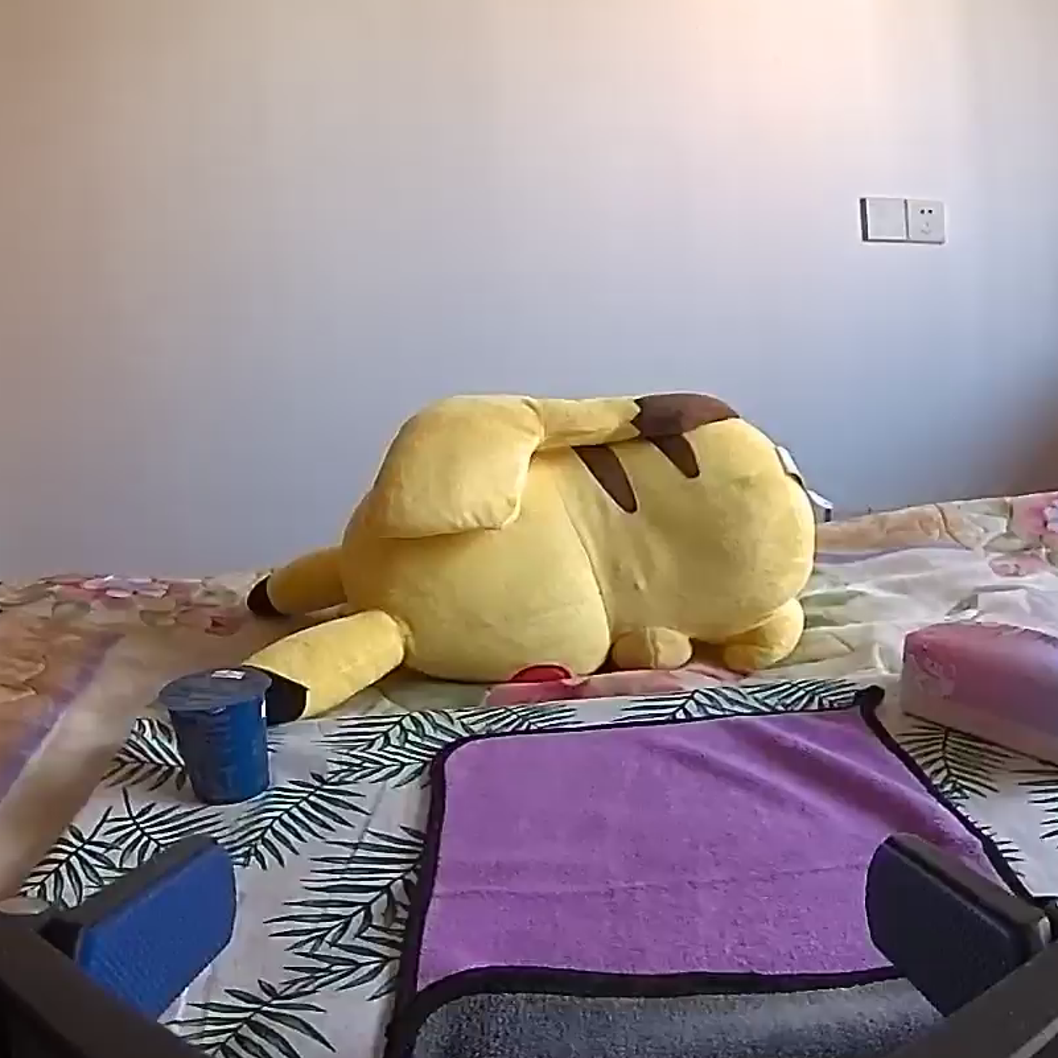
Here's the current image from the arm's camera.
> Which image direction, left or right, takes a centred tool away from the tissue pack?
left
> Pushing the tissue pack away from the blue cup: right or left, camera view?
right
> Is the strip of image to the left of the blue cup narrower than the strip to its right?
yes
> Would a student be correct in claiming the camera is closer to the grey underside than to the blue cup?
yes
